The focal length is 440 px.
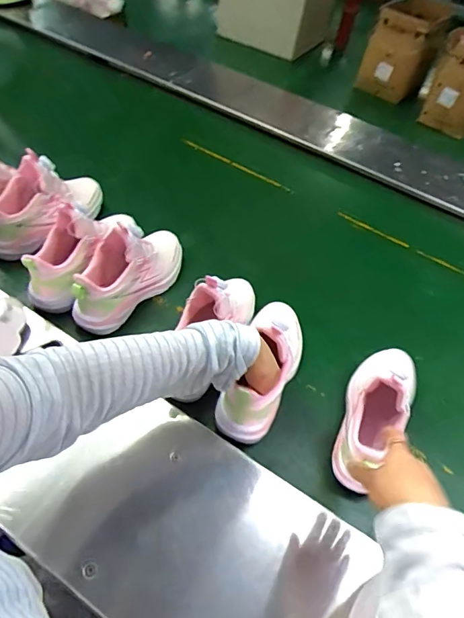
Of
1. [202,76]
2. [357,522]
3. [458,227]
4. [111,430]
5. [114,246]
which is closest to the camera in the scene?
[357,522]

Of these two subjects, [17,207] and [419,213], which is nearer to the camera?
[17,207]

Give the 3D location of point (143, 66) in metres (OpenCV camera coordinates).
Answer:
(-0.264, -0.724, 1.316)

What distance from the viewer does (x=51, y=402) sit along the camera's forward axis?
391mm

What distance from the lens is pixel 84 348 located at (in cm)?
44.7

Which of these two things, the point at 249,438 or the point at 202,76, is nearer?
the point at 249,438

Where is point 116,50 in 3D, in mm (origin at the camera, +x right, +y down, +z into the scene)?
(-344, -766, 1306)

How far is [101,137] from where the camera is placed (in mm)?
1375

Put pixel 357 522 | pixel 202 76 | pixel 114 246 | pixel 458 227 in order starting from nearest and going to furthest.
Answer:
pixel 357 522
pixel 114 246
pixel 458 227
pixel 202 76

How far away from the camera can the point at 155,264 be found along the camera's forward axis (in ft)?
2.430

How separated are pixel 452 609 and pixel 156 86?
1.463 meters

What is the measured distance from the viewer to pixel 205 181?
1.396m

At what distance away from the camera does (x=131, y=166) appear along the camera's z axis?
4.507ft

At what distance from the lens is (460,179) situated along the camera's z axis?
1.100 m

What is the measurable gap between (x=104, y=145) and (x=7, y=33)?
1.548 ft

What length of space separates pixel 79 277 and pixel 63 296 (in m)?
0.076

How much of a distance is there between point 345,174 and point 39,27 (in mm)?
1054

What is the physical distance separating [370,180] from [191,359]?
822mm

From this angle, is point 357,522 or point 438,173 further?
point 438,173

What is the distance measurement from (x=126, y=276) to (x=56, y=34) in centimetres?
110.6

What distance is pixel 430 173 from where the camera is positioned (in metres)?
1.111

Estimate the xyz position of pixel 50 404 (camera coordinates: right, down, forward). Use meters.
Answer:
(-0.161, 0.084, 0.389)

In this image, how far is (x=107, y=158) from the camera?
1.364 metres
